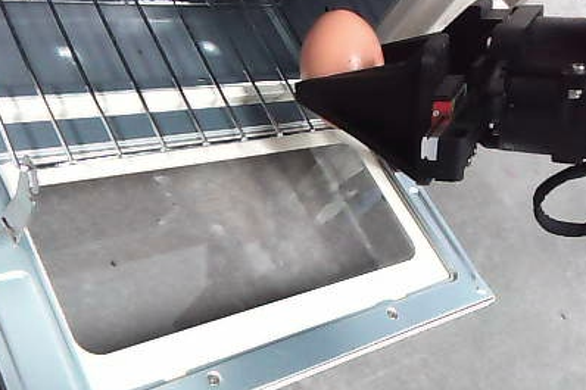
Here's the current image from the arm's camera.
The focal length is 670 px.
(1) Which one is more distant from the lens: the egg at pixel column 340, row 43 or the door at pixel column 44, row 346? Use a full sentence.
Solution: Measured from the camera, the farther of the egg at pixel column 340, row 43 and the door at pixel column 44, row 346 is the egg.
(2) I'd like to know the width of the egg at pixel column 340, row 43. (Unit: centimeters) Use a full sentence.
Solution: A grasp on the egg at pixel column 340, row 43 requires a jaw opening of about 4.2 centimeters.
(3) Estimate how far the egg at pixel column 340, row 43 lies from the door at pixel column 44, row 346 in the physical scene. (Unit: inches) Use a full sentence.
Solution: From the door at pixel column 44, row 346 to the egg at pixel column 340, row 43 it is 9.0 inches.
